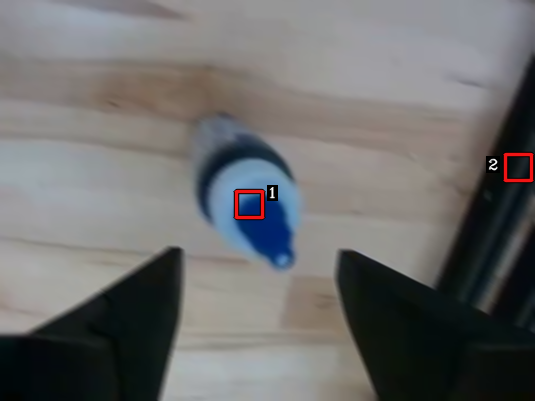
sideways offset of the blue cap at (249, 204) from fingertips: 4 millimetres to the left.
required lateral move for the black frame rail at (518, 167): Right.
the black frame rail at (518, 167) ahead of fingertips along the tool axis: 115 millimetres.
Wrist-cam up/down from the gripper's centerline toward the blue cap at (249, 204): Up.
